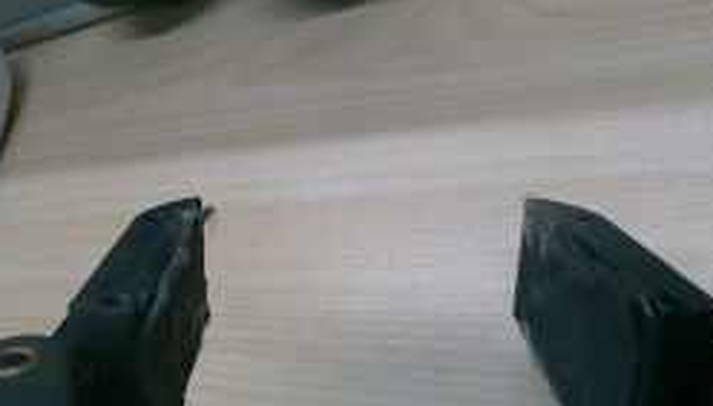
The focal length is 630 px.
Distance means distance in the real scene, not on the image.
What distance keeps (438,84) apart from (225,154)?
2.69 inches

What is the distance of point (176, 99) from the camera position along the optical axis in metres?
0.22

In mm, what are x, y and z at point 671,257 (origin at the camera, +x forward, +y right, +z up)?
(117, 56, -10)

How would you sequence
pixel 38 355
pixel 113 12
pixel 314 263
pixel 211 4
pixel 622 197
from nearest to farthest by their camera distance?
1. pixel 38 355
2. pixel 622 197
3. pixel 314 263
4. pixel 211 4
5. pixel 113 12

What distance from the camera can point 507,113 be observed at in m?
0.15

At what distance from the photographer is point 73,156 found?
9.15 inches

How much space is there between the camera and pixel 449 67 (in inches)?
6.78

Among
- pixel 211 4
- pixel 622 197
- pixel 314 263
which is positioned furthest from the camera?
pixel 211 4

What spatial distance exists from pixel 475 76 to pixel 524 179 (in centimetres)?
3.8

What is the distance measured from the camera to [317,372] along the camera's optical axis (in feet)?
0.43

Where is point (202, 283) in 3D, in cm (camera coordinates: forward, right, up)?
(9.6, -2.4, -1.3)

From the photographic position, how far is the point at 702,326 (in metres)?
0.07

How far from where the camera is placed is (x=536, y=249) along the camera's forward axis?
0.09m

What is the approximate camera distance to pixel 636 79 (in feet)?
0.47

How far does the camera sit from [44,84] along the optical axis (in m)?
0.28

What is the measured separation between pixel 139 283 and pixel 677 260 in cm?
9.4

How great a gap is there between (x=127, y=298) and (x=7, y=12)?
1.179 ft

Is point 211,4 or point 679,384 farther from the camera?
point 211,4

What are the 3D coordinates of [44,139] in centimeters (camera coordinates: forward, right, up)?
(25.1, -13.0, 2.6)

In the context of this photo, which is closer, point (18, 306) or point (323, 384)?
point (323, 384)

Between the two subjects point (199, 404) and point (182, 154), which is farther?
point (182, 154)

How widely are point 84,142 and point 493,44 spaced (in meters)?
0.16

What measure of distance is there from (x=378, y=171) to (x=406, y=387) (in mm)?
58
